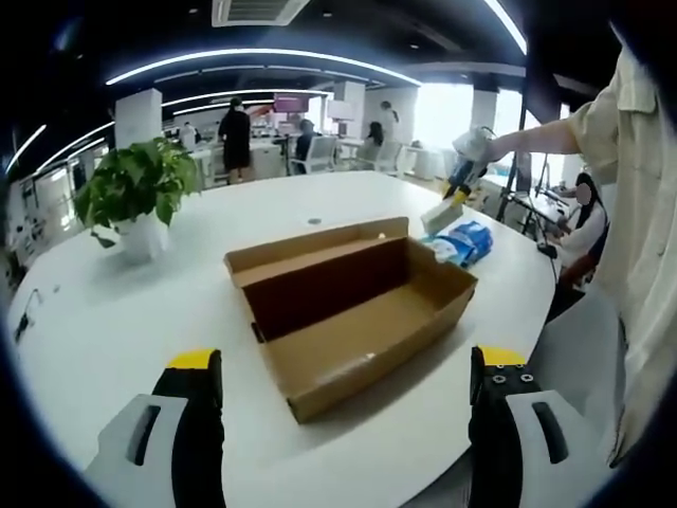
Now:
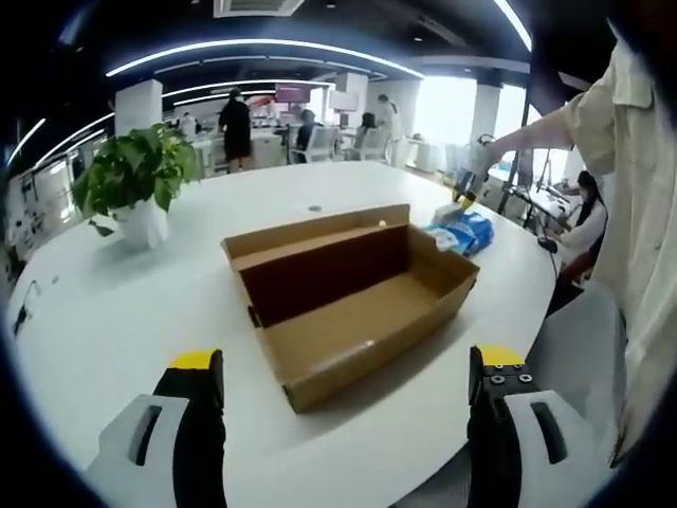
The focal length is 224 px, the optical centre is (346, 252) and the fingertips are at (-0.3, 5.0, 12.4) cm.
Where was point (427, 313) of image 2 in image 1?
[427, 325]
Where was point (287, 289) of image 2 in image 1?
[289, 304]
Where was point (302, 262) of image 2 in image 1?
[303, 277]
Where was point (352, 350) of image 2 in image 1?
[353, 363]
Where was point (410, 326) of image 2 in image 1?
[410, 338]
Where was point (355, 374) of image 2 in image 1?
[356, 386]
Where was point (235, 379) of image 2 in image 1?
[238, 391]
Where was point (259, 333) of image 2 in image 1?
[262, 349]
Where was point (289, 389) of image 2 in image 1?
[292, 402]
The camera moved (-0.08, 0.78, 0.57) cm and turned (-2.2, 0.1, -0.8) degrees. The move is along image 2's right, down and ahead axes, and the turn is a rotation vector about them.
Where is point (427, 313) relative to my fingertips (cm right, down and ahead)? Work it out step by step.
Same point in image 1: (427, 325)
Lens distortion: small
Without the rotation = (427, 325) rotated by (2.2, -0.1, 0.8) degrees = (425, 317)
Shift in y = 317 − 313 = 4 px, too small to triangulate
Depth ≈ 22.1 cm
Right of the camera ≈ 8.6 cm
Down from the camera ≈ 6.6 cm
From the fingertips = (right, down, depth) − fingertips = (8.6, 6.6, 22.1) − (-0.3, 5.0, 12.4) = (8.9, 1.6, 9.7) cm
Would closing now pinch that exact spot? no
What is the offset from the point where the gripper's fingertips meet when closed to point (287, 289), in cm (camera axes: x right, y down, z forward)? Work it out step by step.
Same point in image 1: (289, 304)
Lens distortion: small
Without the rotation = (289, 304) rotated by (2.2, -0.1, 0.8) degrees = (288, 294)
Shift in y = 294 − 289 = 5 px, too small to triangulate
Depth ≈ 29.0 cm
Right of the camera ≈ -8.0 cm
Down from the camera ≈ 5.0 cm
From the fingertips = (right, down, depth) − fingertips = (-8.0, 5.0, 29.0) − (-0.3, 5.0, 12.4) = (-7.7, 0.0, 16.6) cm
Would closing now pinch that exact spot? no
